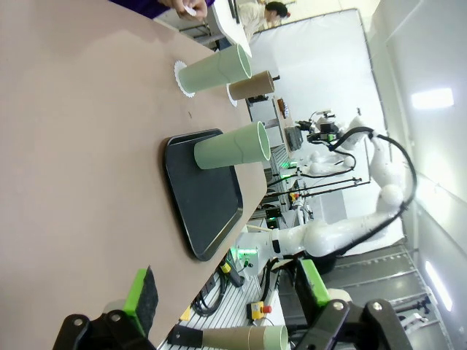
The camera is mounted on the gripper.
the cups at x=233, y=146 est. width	7.2 centimetres
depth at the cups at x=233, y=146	54.6 centimetres
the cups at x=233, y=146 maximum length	17.0 centimetres
